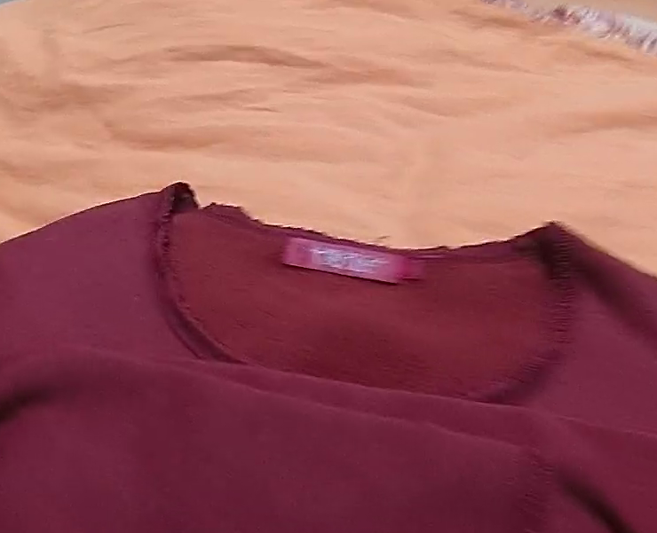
Tell me which of the surface at (504, 130) and the surface at (431, 49) sits nearer to the lens.
(A) the surface at (431, 49)
(B) the surface at (504, 130)
Answer: (B) the surface at (504, 130)
Is the surface at (291, 514) nearer than 8.9 cm to the camera or not?
(A) No
(B) Yes
Answer: (A) No
The surface at (240, 24) is how far from the surface at (504, 130)?
(A) 12.2 cm
(B) 7.4 cm
(C) 20.0 cm
(D) 32.8 cm
Answer: (C) 20.0 cm
State how much farther from the camera the surface at (571, 237) is than the surface at (50, 364).
(A) 27.4 cm
(B) 7.6 cm
(C) 51.9 cm
(D) 14.4 cm
Answer: (B) 7.6 cm
What's the distance from my viewpoint to the surface at (240, 24)?
(A) 218.4 cm
(B) 99.5 cm
(C) 479.4 cm
(D) 45.3 cm
Answer: (D) 45.3 cm
Say how far the surface at (50, 364) is from the surface at (291, 514).
(A) 17.0 cm
(B) 5.4 cm
(C) 3.0 cm
(D) 9.5 cm
Answer: (D) 9.5 cm
If I'm looking through this camera, how far away is the surface at (46, 104)?
(A) 24.5 cm
(B) 75.1 cm
(C) 14.0 cm
(D) 42.9 cm
Answer: (D) 42.9 cm
